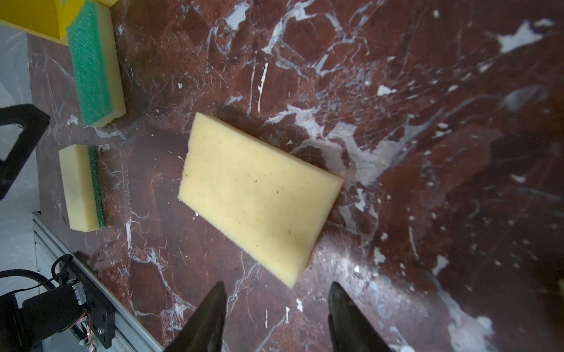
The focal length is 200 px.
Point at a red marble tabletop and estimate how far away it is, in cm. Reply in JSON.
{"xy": [427, 152], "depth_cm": 10.1}
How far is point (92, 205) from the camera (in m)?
0.283
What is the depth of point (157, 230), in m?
0.228
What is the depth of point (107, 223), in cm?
29.0
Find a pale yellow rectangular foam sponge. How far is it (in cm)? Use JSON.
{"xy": [259, 195], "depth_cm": 13.2}
